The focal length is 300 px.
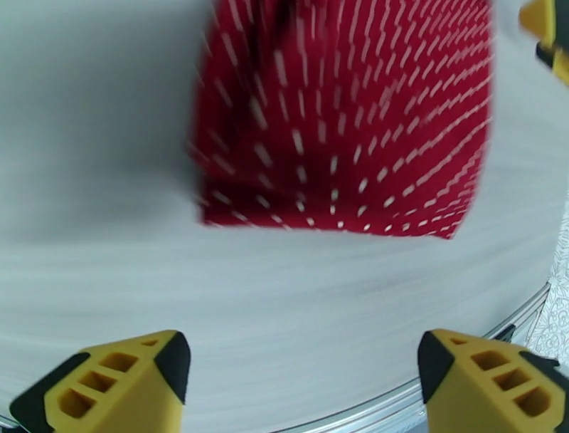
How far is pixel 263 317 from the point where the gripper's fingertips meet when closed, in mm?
92

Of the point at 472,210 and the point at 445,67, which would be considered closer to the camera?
the point at 445,67

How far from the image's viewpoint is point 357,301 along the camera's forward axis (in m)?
0.206

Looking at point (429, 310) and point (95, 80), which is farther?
point (429, 310)

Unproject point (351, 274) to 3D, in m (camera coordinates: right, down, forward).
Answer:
(0.040, 0.043, 0.198)

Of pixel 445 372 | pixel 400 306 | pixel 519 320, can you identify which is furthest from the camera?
pixel 519 320

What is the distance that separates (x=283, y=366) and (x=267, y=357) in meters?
0.017

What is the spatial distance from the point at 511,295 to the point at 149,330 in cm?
46.4

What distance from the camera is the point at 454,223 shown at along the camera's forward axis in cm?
22.3

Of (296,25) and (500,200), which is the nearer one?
(296,25)

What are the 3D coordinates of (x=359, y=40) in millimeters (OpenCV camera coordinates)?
(38, -98, 149)

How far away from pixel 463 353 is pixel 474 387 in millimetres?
14

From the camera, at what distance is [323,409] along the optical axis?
22.9 cm

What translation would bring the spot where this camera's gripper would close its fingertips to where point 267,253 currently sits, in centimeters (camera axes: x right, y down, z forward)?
(-1.7, -2.4, 7.9)

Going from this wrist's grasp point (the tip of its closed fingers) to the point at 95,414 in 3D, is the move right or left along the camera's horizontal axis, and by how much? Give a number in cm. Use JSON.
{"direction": "left", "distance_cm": 4.5}

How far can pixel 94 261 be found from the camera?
131mm

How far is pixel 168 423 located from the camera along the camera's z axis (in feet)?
0.229

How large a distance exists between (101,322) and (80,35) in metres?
0.161

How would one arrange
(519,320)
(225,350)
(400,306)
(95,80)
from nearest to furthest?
(95,80), (225,350), (400,306), (519,320)

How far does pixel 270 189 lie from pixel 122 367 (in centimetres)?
10.8

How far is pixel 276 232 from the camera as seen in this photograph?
0.168 meters

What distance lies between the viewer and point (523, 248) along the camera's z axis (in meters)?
0.326

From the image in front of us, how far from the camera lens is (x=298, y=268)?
180 mm

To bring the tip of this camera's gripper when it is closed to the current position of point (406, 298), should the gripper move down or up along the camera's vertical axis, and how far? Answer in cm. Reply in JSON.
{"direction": "down", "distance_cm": 2.4}

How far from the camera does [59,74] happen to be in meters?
0.101

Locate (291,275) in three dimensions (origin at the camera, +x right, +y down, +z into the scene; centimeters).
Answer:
(-0.1, 3.8, 17.9)

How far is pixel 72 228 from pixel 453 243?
285mm
